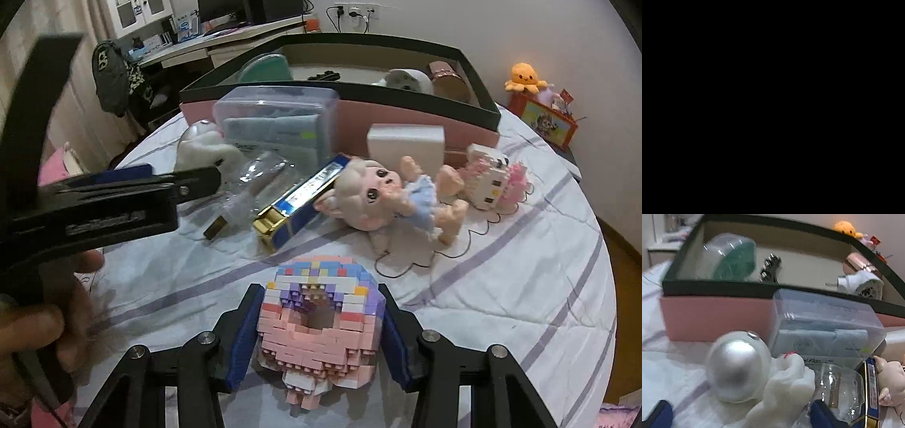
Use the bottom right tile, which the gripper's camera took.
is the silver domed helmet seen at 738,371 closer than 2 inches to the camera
no
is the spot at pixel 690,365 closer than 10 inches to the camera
yes
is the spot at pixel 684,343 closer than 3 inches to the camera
no
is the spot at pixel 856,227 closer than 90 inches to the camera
yes
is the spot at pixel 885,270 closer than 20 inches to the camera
yes
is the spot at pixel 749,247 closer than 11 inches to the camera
yes
